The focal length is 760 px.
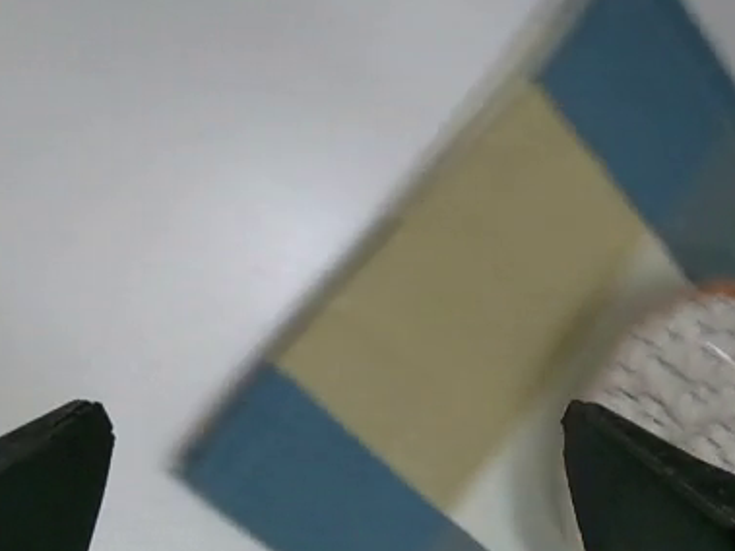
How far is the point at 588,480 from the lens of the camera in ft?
0.440

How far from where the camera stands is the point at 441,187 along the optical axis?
0.376 metres

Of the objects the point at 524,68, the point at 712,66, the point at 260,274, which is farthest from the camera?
the point at 712,66

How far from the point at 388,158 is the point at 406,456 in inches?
5.77

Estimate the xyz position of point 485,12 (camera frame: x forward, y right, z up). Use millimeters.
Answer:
(385, 58, 129)

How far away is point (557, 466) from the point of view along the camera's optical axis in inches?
16.18

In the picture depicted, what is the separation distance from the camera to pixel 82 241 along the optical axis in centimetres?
31.3

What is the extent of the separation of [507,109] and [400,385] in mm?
149

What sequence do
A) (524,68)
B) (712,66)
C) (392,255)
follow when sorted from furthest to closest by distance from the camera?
(712,66)
(524,68)
(392,255)

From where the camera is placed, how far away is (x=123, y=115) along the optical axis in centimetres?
31.8

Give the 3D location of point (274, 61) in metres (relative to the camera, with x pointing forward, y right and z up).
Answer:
(0.343, -0.041, 0.094)

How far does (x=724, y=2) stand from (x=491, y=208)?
0.199 metres

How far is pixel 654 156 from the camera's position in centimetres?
43.1

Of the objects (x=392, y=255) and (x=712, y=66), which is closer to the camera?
(x=392, y=255)

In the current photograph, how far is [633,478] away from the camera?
112 millimetres

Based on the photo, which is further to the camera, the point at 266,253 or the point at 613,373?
the point at 613,373

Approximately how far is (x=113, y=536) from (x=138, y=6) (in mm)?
225

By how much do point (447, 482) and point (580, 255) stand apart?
5.56 inches

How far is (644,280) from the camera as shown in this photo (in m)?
0.430

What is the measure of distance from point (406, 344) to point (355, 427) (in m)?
0.047

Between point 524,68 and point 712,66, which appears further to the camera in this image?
point 712,66

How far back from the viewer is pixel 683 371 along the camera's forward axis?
441mm

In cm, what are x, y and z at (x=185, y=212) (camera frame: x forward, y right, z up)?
(33.0, -7.9, 2.7)
